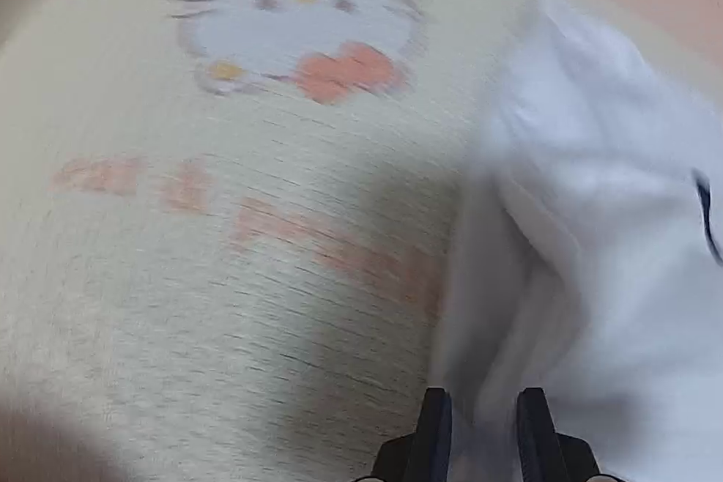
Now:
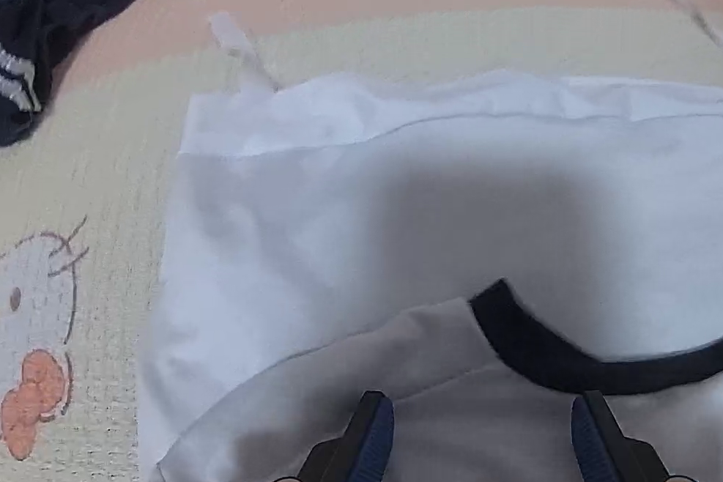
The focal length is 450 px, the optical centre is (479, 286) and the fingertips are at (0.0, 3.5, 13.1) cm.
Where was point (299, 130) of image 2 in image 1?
[598, 46]
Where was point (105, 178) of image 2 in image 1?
out of view
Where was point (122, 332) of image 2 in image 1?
[464, 77]
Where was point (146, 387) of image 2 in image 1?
[488, 117]
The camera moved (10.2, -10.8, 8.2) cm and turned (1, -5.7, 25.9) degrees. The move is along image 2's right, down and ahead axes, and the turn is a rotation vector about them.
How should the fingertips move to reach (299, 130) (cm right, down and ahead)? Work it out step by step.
Same point in image 1: (598, 46)
Lens distortion: too large to triangulate
Depth by eye ≈ 17.1 cm
Right of the camera ≈ -7.6 cm
Down from the camera ≈ -6.6 cm
From the fingertips = (right, down, depth) − fingertips = (-7.6, -6.6, 17.1) − (0.0, 3.5, 13.1) = (-7.6, -10.1, 4.0) cm
If I closed now, would that point be between the fingertips? no
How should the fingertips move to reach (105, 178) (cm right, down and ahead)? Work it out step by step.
Same point in image 1: out of view, so can't triangulate
Depth by eye ≈ 15.0 cm
Right of the camera ≈ -17.3 cm
Down from the camera ≈ -5.0 cm
From the fingertips = (right, down, depth) − fingertips = (-17.3, -5.0, 15.0) − (0.0, 3.5, 13.1) = (-17.3, -8.5, 1.9) cm
If I closed now, would that point be between the fingertips? no
